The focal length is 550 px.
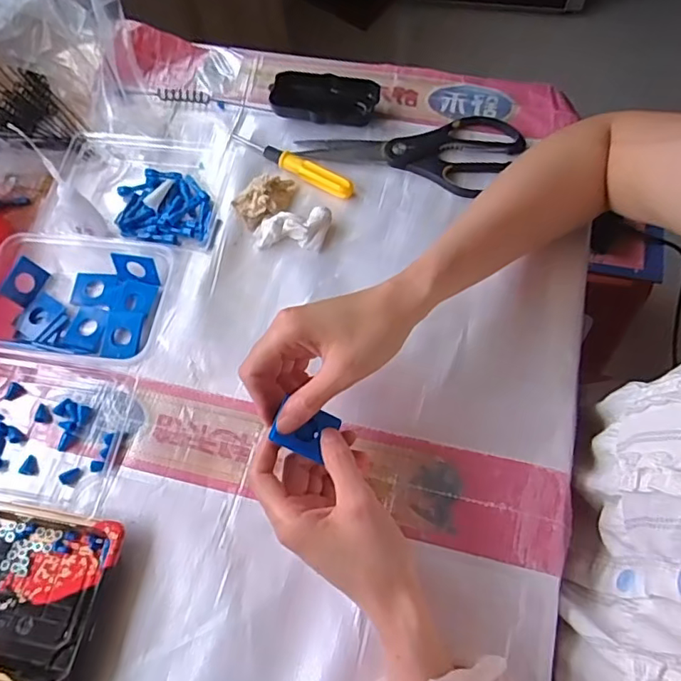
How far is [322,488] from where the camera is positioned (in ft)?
1.307

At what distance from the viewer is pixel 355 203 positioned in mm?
540

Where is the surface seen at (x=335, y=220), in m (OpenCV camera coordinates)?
(-0.005, -0.116, 0.531)

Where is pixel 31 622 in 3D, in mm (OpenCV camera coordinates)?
(-226, 206, 402)

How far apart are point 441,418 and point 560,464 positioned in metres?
0.097

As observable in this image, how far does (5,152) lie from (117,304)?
0.689 ft

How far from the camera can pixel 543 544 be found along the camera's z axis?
400 mm

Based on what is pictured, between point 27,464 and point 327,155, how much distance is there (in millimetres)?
395

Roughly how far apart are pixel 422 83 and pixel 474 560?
0.486 metres

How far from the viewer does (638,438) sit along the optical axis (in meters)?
0.358

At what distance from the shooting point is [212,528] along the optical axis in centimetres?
42.1

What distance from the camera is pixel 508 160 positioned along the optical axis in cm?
54.4

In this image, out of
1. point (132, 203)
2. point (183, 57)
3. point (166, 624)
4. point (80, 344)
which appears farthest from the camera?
point (183, 57)

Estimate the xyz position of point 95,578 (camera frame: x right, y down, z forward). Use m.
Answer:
(-0.184, 0.179, 0.413)

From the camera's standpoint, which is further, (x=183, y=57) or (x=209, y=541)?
(x=183, y=57)

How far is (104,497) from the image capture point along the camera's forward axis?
43.7 centimetres

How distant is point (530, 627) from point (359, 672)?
4.89 inches

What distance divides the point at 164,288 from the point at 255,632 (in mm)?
300

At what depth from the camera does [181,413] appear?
46.0cm

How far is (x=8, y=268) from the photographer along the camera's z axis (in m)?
0.503

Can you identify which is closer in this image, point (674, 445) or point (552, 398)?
point (674, 445)

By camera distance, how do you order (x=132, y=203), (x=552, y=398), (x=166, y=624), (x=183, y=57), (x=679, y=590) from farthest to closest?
(x=183, y=57) → (x=132, y=203) → (x=552, y=398) → (x=166, y=624) → (x=679, y=590)

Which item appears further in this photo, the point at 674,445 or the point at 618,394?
the point at 618,394
